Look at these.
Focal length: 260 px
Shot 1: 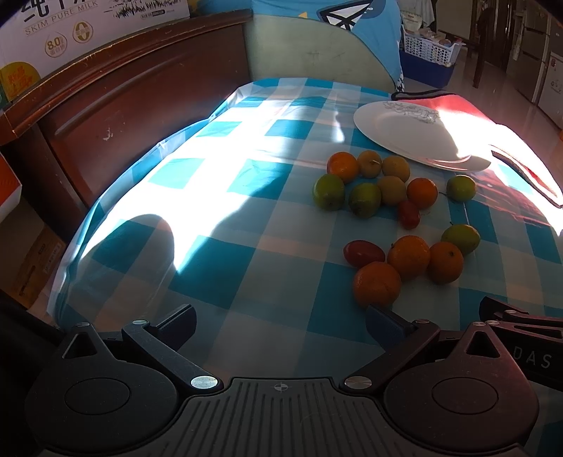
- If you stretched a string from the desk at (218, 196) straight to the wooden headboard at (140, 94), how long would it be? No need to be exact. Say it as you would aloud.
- eighteen centimetres
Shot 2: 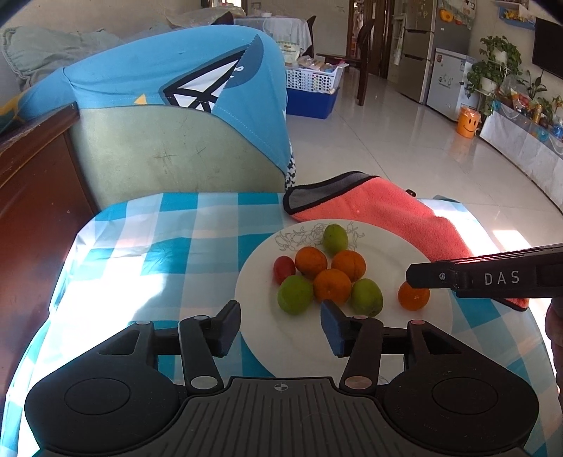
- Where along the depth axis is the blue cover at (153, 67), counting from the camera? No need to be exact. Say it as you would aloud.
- twenty-four centimetres
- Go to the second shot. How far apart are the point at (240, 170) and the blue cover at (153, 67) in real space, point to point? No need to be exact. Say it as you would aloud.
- nineteen centimetres
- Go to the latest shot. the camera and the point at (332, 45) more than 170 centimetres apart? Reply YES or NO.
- YES
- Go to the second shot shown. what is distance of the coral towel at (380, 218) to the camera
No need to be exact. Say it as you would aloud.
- thirty-one centimetres
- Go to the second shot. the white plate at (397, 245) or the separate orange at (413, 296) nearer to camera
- the separate orange
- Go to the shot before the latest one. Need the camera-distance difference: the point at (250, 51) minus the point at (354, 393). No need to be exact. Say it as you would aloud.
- forty centimetres
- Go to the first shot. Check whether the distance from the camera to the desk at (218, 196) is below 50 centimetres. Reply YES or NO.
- YES
